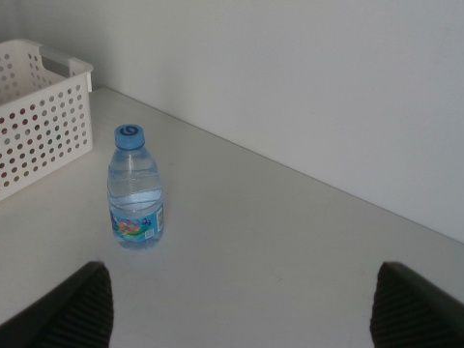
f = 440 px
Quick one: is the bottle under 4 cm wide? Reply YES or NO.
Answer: NO
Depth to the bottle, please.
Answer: 49.9 cm
